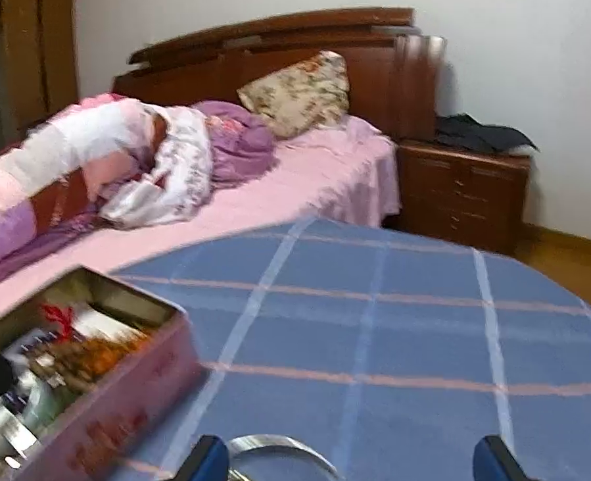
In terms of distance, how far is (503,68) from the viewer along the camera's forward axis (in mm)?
1565

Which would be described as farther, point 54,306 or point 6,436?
point 54,306

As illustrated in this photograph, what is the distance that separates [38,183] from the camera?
2.668ft

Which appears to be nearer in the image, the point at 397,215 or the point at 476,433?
the point at 476,433

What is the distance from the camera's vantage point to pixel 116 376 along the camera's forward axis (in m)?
0.197

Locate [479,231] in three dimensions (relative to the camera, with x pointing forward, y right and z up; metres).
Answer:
(1.511, 0.730, 0.059)

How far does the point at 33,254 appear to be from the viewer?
0.846 m

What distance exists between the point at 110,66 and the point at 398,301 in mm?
3085

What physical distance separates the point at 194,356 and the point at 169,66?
2.375 meters

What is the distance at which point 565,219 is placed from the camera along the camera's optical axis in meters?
1.665

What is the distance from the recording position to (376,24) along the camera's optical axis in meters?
1.652

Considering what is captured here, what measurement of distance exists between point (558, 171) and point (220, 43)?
1.848 m

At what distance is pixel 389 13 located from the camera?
1.613 metres

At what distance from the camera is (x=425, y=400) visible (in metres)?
0.216

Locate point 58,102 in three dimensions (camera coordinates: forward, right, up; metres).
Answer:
(2.697, -1.875, 1.198)

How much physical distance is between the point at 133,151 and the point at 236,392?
94.0 centimetres

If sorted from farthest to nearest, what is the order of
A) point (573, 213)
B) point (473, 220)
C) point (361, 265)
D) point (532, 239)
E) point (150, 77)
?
point (150, 77)
point (532, 239)
point (573, 213)
point (473, 220)
point (361, 265)

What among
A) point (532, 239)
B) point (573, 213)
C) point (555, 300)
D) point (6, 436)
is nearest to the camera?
point (6, 436)

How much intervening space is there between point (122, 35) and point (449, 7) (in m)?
2.144

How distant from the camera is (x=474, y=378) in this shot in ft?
0.740

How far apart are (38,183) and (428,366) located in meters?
0.932

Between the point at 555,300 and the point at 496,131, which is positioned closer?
the point at 555,300

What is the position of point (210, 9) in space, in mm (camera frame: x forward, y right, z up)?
(2111, -538, 1413)
